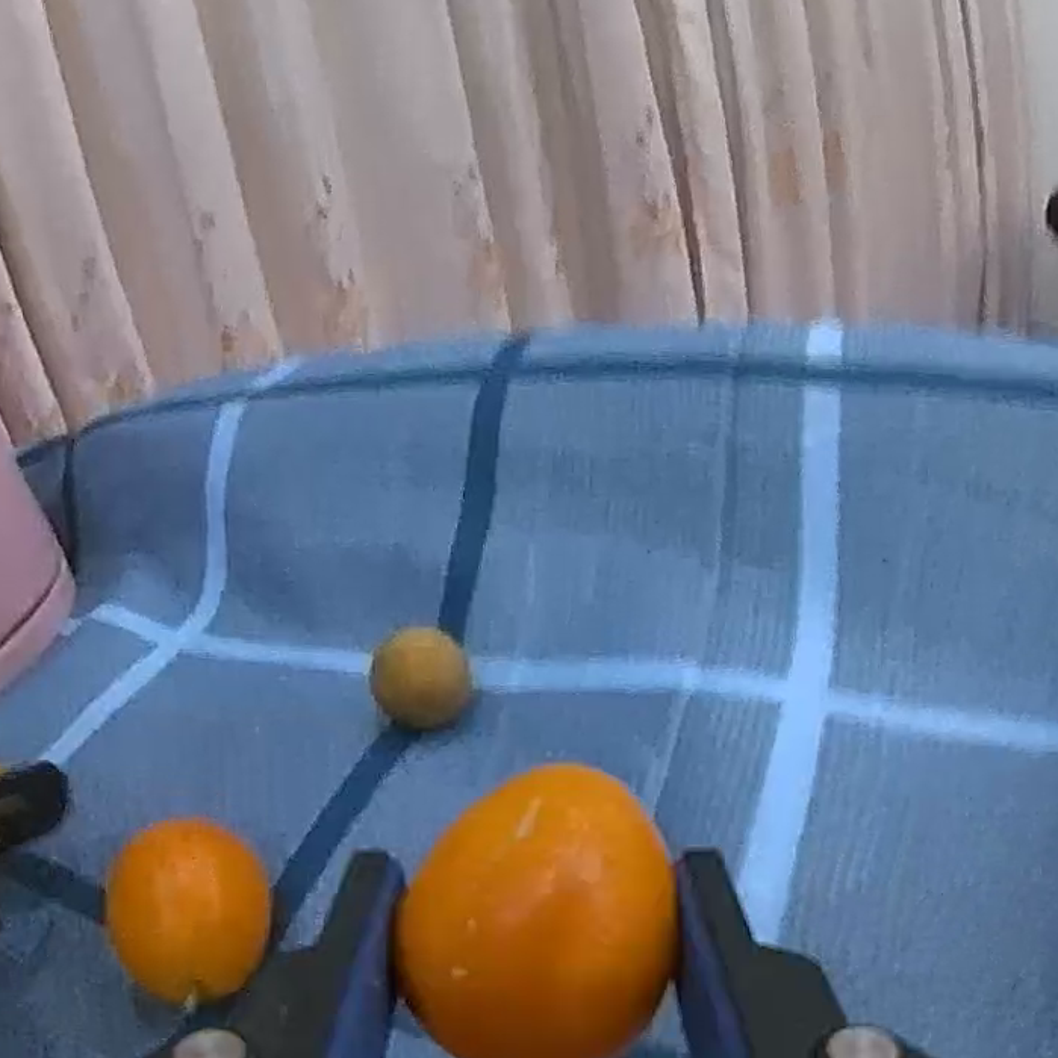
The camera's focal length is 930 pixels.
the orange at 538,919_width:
3.8 cm
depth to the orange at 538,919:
10.1 cm
